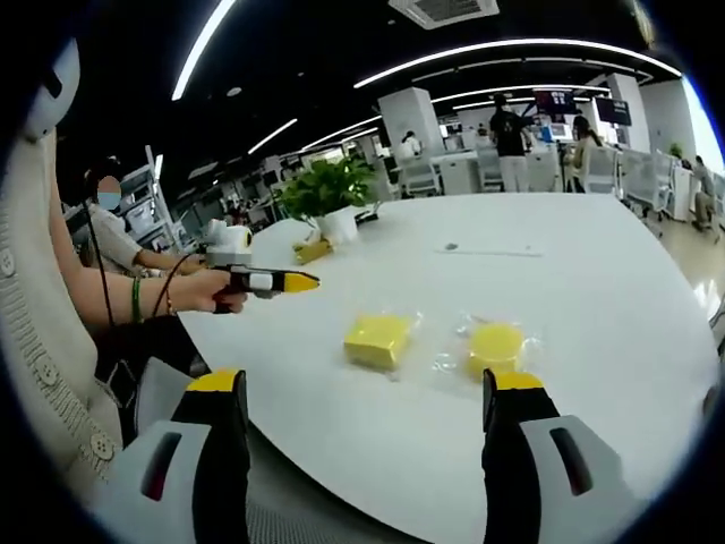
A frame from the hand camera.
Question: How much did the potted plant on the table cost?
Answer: Can't tell from the photo.

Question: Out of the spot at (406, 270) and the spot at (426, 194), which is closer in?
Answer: spot at (406, 270)

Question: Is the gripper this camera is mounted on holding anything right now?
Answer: No, its jaws are open and empty.

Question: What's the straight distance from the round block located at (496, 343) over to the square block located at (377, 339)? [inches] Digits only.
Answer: 6.7

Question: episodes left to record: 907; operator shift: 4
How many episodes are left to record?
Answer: There are 907 episodes left to record.

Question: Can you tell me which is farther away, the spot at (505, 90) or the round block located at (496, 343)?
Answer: spot at (505, 90)

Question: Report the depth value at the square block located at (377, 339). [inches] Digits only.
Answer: 13.5

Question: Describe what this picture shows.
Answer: In a busy office, an open gripper with yellow tips faces two yellow blocks in clear wrapping on a white table, with a potted plant and a person holding another gripper to the left.

